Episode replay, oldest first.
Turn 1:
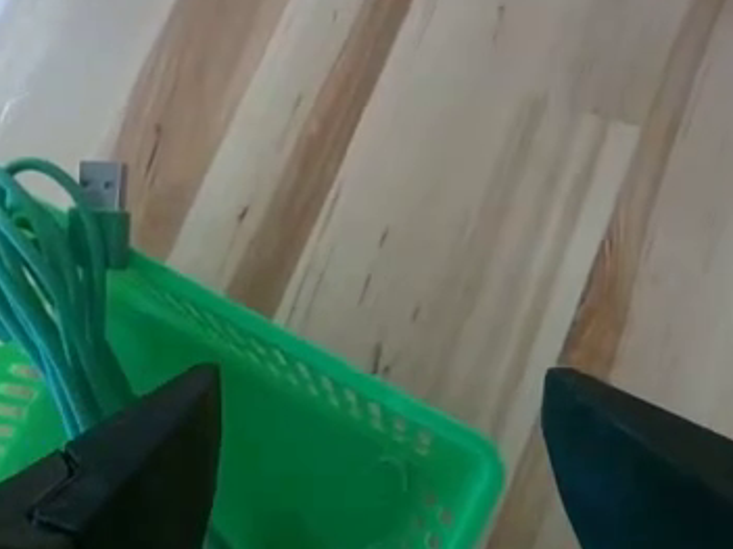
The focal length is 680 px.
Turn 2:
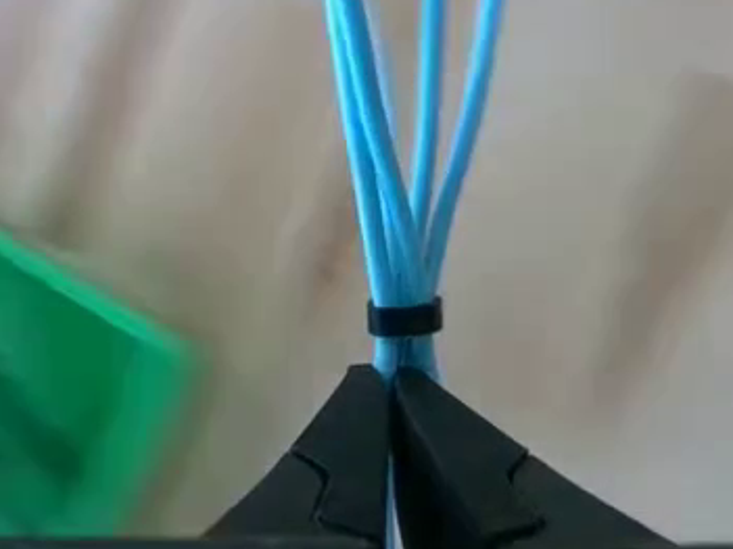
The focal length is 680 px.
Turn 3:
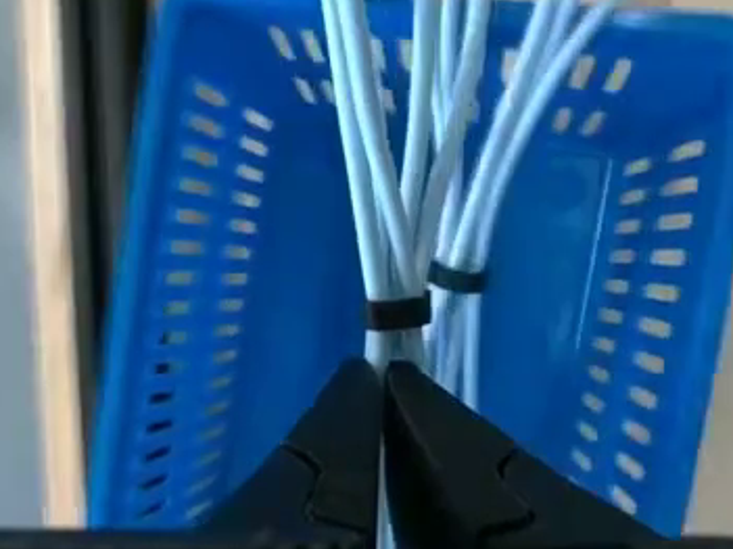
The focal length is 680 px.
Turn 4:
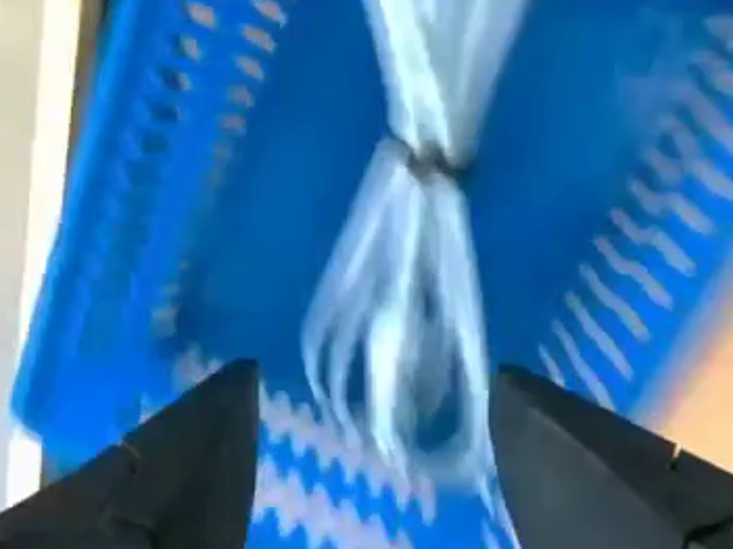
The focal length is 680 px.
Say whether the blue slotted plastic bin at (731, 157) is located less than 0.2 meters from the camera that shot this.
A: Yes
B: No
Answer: A
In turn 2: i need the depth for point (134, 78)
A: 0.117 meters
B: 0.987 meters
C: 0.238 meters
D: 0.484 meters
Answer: C
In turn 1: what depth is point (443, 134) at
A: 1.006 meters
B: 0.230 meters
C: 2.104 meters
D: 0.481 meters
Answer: B
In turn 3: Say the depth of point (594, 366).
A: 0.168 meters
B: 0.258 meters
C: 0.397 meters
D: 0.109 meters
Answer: A
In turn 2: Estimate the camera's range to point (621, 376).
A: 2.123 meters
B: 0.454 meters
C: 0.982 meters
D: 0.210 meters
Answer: D
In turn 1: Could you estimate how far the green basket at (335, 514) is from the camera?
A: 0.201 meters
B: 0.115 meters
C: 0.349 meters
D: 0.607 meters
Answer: A
